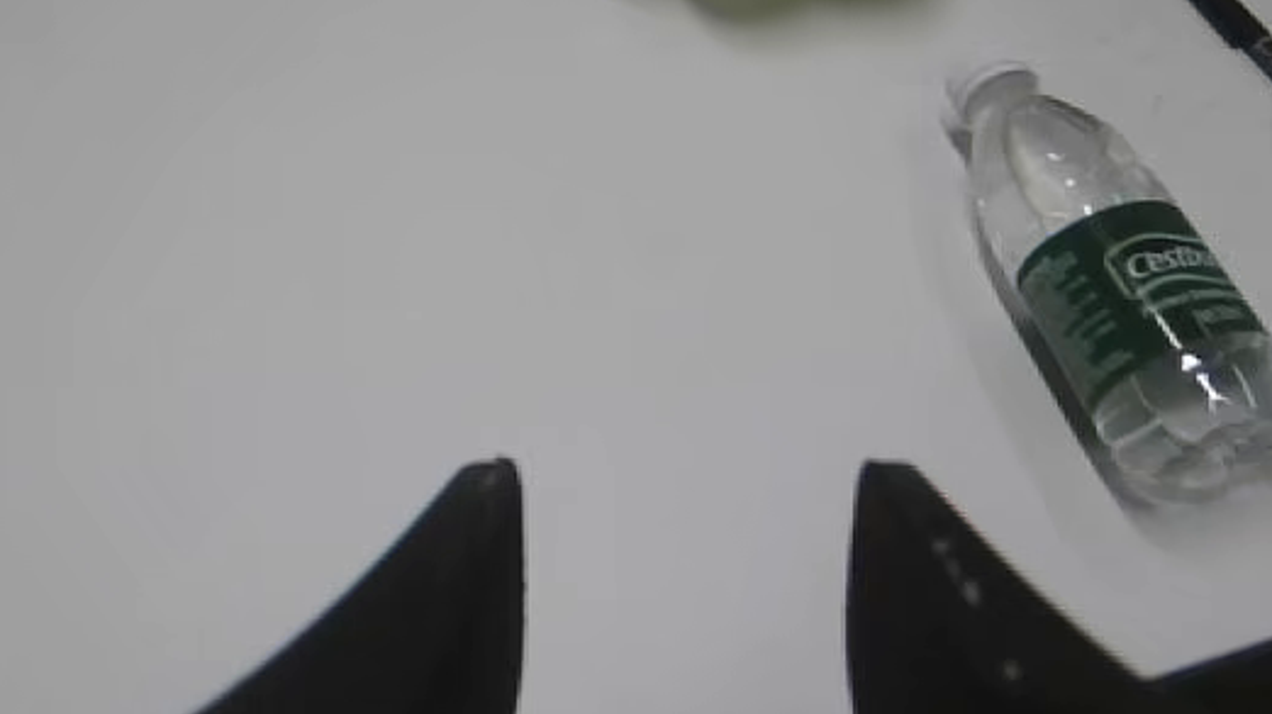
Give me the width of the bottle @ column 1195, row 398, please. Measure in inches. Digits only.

2.2

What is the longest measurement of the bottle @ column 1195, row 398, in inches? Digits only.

6.4

